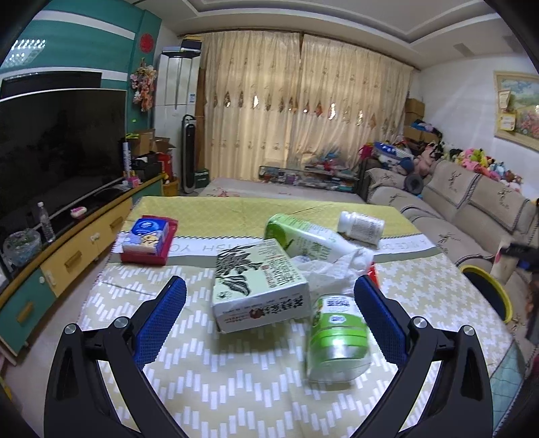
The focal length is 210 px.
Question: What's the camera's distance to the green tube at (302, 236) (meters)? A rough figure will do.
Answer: Somewhere near 0.27m.

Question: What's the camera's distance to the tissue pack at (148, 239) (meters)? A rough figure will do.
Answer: Somewhere near 0.25m.

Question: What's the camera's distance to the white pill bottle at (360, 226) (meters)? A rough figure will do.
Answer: Somewhere near 0.35m.

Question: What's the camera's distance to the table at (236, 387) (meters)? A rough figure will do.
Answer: Somewhere near 0.13m.

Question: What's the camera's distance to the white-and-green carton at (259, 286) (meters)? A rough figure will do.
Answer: Somewhere near 0.15m.

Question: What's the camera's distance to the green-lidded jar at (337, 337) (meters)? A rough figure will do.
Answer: Somewhere near 0.13m.

